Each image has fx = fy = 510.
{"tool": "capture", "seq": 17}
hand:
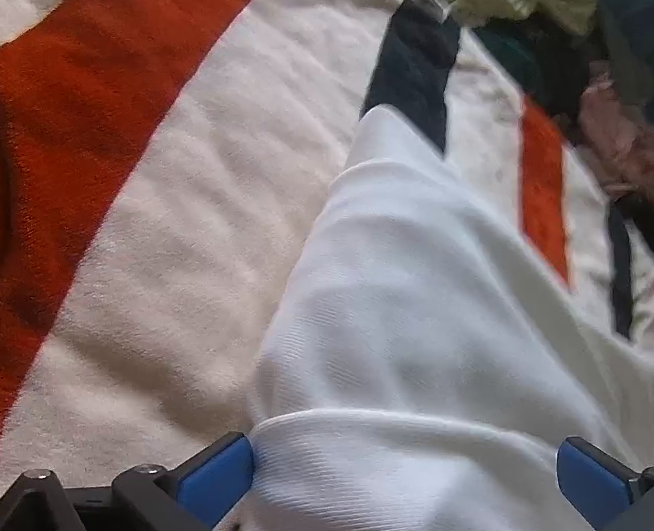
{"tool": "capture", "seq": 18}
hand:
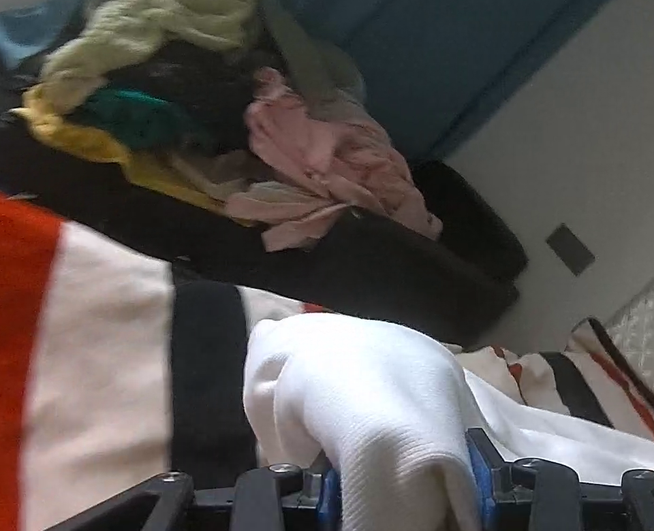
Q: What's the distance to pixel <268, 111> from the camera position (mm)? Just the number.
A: 1146
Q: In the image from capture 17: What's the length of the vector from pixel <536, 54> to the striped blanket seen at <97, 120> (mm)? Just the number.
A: 1281
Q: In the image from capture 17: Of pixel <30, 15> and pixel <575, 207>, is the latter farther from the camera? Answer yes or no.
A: Yes
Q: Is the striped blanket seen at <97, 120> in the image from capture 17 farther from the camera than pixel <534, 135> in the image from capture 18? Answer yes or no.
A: No
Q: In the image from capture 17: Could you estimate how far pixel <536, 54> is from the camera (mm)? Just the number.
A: 1199
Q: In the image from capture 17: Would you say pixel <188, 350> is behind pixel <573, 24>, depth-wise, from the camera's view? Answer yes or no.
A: No
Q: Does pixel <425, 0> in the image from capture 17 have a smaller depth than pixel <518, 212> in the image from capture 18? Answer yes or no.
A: Yes
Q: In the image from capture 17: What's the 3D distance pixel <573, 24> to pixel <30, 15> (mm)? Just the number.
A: 1441
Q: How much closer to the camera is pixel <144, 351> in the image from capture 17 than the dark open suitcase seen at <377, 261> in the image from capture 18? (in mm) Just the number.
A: 999
